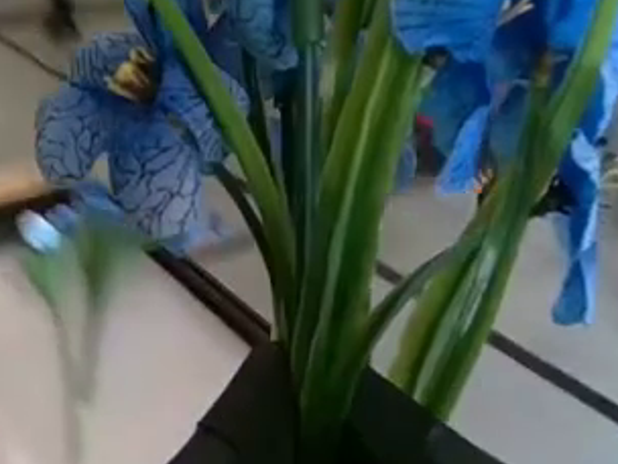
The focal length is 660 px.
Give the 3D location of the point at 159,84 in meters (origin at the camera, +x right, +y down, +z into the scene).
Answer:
(-0.024, -0.024, 0.106)

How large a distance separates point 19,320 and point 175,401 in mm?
182

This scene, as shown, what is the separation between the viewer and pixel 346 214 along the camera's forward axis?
93mm

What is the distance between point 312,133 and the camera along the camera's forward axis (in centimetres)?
9.9

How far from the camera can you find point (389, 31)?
9.4cm

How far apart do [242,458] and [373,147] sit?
4.8 cm

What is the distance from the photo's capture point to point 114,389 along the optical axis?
528 mm

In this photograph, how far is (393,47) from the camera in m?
0.094

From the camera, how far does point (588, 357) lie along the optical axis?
2.085 m

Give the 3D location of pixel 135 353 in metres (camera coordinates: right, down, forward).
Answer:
(-0.155, 0.107, 0.568)

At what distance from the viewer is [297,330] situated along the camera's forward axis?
94 millimetres

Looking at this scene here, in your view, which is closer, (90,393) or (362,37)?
(362,37)

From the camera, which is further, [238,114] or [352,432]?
[238,114]

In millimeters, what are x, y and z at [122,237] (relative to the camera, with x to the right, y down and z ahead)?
(-210, 6, 725)

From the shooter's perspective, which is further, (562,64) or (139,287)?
(139,287)

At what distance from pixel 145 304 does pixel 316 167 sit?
564 millimetres

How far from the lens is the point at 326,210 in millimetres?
94

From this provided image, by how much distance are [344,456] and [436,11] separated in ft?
0.195

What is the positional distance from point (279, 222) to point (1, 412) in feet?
1.578

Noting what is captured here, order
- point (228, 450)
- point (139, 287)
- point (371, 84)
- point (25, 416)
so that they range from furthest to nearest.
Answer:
point (139, 287)
point (25, 416)
point (371, 84)
point (228, 450)

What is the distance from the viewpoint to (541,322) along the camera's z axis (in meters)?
2.211

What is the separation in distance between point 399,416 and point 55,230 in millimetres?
669

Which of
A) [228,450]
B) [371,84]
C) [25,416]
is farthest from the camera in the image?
[25,416]
